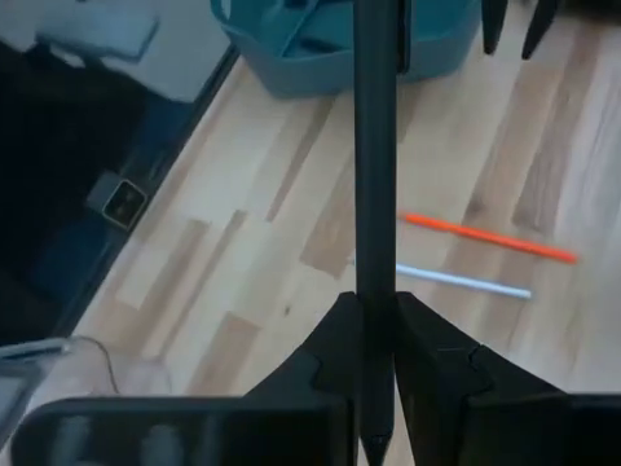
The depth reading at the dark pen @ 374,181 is 10 centimetres.
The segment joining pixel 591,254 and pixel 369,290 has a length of 37 centimetres.
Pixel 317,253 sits 43 centimetres from the camera.
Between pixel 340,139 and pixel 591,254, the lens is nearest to pixel 591,254.
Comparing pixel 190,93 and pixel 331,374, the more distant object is pixel 190,93.
